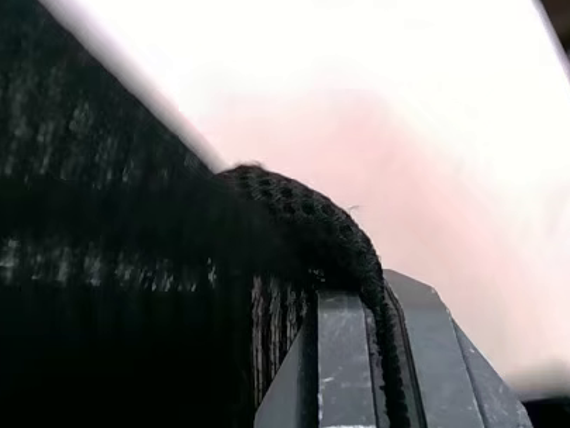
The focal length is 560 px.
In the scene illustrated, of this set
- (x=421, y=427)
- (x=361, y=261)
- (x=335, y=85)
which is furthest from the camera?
(x=335, y=85)

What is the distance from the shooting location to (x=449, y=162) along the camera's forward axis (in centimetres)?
34.8

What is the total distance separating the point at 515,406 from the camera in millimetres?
59

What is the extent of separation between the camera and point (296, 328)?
0.088 m

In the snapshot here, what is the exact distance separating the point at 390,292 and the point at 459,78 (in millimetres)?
356

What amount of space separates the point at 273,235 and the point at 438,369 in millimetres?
36

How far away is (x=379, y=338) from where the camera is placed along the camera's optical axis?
6.9 cm

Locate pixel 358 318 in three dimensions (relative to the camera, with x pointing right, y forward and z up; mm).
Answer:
(9, 69, -13)

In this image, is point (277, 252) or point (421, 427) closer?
point (421, 427)

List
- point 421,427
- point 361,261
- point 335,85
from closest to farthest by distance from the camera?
point 421,427 → point 361,261 → point 335,85

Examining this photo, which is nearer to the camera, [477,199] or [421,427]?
[421,427]

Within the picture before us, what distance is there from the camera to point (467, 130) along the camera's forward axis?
37.9 centimetres

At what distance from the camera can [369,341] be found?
0.067 metres

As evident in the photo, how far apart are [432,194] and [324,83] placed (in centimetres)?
9.2

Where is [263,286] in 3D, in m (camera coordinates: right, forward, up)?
(-0.003, 0.088, -0.012)

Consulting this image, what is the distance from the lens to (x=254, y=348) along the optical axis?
0.089 meters

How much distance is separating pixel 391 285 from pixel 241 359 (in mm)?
28

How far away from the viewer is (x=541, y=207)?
1.361 feet

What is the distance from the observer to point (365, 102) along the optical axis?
310mm

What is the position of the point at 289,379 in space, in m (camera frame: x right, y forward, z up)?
(0.001, 0.063, -0.019)

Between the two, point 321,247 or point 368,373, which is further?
point 321,247
